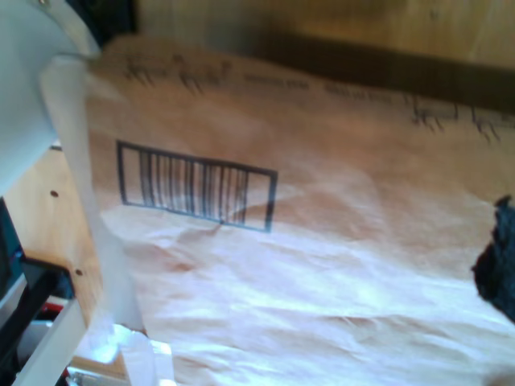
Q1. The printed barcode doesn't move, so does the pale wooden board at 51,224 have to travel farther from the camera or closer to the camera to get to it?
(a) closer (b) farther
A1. a

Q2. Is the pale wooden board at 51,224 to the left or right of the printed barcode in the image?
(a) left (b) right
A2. a

